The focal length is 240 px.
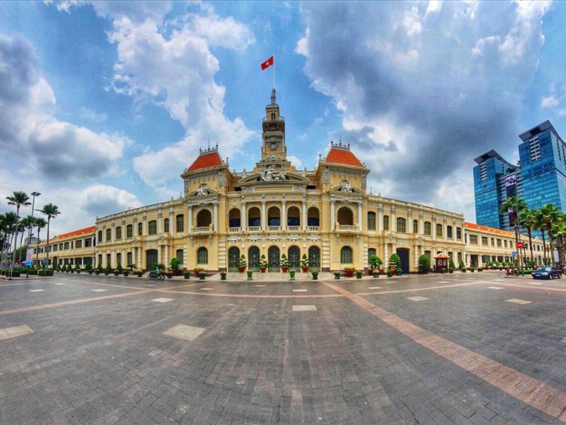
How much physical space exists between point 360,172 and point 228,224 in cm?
2177

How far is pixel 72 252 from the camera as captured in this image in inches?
2440

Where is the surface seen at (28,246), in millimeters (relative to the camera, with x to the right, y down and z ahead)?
(-37026, 4878, 34960)

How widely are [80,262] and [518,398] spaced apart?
77.4m

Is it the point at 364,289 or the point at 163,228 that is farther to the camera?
the point at 163,228

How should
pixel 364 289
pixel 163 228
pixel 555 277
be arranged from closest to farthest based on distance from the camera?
pixel 364 289 < pixel 555 277 < pixel 163 228

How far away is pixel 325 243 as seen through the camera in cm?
3357

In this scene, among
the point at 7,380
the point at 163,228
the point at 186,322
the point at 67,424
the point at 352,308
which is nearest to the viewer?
the point at 67,424

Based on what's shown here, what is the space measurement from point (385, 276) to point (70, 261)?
7547 centimetres

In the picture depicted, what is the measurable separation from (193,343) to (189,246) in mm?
31617

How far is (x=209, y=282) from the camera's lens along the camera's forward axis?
25.0 m

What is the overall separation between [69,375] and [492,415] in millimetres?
7616

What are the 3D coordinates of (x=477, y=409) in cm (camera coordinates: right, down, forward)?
(303, 307, 382)

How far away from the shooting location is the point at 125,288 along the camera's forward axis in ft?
64.6

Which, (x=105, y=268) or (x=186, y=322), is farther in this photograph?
(x=105, y=268)

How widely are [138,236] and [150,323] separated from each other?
3886 centimetres

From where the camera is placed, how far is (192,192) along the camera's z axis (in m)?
37.3

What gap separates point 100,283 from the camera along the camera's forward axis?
79.4ft

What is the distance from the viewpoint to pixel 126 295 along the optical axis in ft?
51.9

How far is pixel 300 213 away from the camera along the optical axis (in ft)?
118

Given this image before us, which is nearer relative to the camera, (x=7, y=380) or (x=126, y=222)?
(x=7, y=380)

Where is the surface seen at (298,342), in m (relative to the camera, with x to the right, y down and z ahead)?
(0.43, 3.62, 6.79)

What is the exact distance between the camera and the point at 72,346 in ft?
21.1
